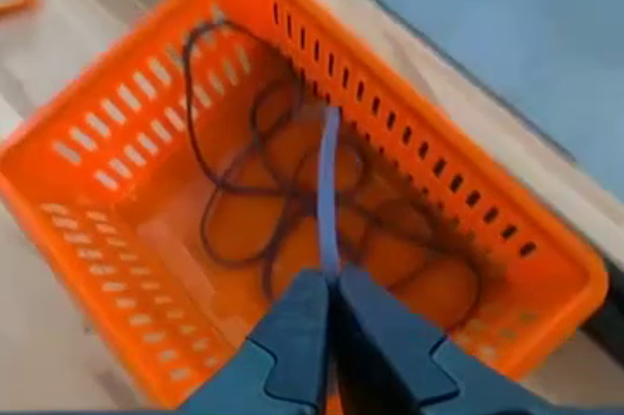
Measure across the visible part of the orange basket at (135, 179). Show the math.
Actual size: about 11.3 cm
Edges: (131, 376), (436, 107)
Size in the image = sqrt((436 - 131)^2 + (376 - 107)^2) = 407 px
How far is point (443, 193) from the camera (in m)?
0.181
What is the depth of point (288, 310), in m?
0.082
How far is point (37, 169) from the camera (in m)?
0.183
